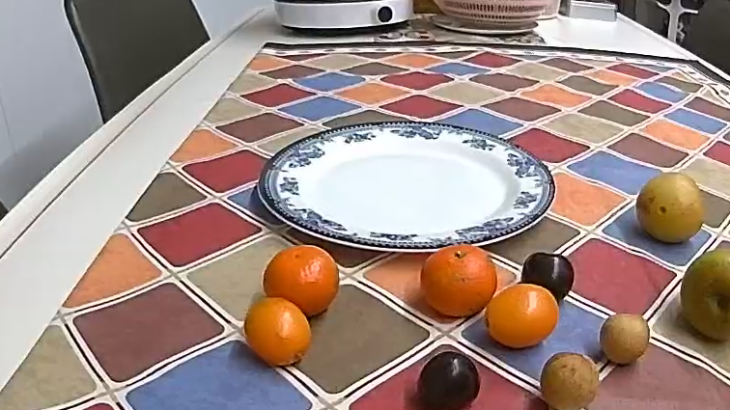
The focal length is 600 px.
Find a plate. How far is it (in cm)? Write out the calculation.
Pixel: (388, 183)
Edge pixels: (258, 186), (553, 186)
Span in the image = 553 - 258 = 295 px
Real span ≈ 21.9 cm
Depth = focal length * real span / span in the image = 600 * 21.9 / 295 = 44.5 cm
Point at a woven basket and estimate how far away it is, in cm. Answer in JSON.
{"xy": [491, 0], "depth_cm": 86.9}
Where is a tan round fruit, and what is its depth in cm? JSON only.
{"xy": [667, 205], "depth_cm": 33.8}
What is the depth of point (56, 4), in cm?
126.3
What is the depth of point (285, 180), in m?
0.447
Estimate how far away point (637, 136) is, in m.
0.523
